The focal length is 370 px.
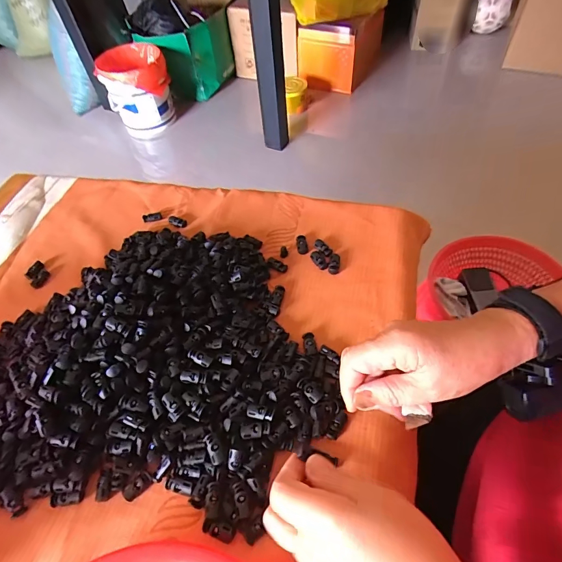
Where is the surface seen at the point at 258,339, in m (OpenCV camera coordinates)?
(-0.025, 0.066, 0.415)

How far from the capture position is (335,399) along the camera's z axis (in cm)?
36.6

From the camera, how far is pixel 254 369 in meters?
0.390

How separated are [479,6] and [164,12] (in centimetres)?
164.8

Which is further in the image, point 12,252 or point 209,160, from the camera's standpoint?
point 209,160

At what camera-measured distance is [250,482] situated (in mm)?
321

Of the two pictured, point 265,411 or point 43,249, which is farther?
point 43,249

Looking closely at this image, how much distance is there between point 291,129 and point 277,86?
48.2 cm

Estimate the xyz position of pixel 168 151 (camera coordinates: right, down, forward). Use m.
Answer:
(-0.508, -0.584, 1.677)

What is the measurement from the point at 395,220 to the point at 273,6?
2.799 ft

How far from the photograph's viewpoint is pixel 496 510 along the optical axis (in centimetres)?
30.5

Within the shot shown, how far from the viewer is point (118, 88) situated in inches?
55.13

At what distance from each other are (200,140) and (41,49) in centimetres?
111.1

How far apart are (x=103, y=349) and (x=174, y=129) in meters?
1.471

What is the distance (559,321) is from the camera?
28.6 cm

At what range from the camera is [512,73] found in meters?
1.867

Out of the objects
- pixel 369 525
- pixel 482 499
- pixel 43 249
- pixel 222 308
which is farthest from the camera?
pixel 43 249

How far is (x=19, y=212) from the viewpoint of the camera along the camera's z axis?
1.899 feet

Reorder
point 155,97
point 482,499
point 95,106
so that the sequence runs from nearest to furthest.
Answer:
point 482,499 → point 155,97 → point 95,106

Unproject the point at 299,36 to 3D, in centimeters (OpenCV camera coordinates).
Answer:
(7.7, -101.5, 154.4)

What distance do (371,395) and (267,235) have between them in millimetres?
290

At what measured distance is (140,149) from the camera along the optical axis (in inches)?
64.20
